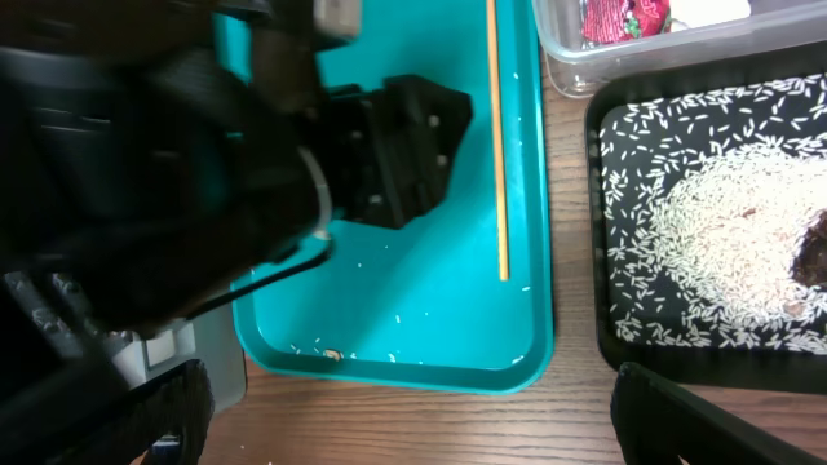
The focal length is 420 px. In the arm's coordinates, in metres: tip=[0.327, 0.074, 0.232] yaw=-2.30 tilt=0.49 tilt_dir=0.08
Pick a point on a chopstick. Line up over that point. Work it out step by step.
Chopstick: at (504, 221)
Where the gripper would land: (526, 248)
Gap right in the picture: about -0.017 m
Gap up in the picture: about 0.020 m
Picture right, in the arm's axes = (cos(yaw), sin(yaw)) = (cos(-2.30), sin(-2.30)) = (-0.666, -0.746)
Picture up, in the arm's axes = (-sin(yaw), cos(yaw)) = (0.746, -0.666)
Move = gap right * picture right + gap up * picture up = -0.017 * (-0.666, -0.746) + 0.020 * (0.746, -0.666) = (0.026, -0.001) m
New position = tip + move = (0.327, 0.074) + (0.026, -0.001) = (0.353, 0.073) m
Length of the move = sqrt(0.026^2 + (-0.001)^2) = 0.026 m
Lined up before the move (within 0.02 m)? 0.026 >= 0.02, so no
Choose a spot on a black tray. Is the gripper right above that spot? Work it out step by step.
Black tray: at (756, 368)
Where the gripper would land: (526, 248)
Gap right in the picture: about 0.144 m
Gap up in the picture: about -0.068 m
Picture right, in the arm's axes = (cos(yaw), sin(yaw)) = (cos(-2.30), sin(-2.30)) = (-0.666, -0.746)
Picture up, in the arm's axes = (-sin(yaw), cos(yaw)) = (0.746, -0.666)
Move = gap right * picture right + gap up * picture up = 0.144 * (-0.666, -0.746) + (-0.068) * (0.746, -0.666) = (-0.147, -0.062) m
New position = tip + move = (0.327, 0.074) + (-0.147, -0.062) = (0.180, 0.012) m
Length of the move = sqrt((-0.147)^2 + (-0.062)^2) = 0.160 m
Lined up (within 0.02 m)? 0.160 >= 0.02, so no
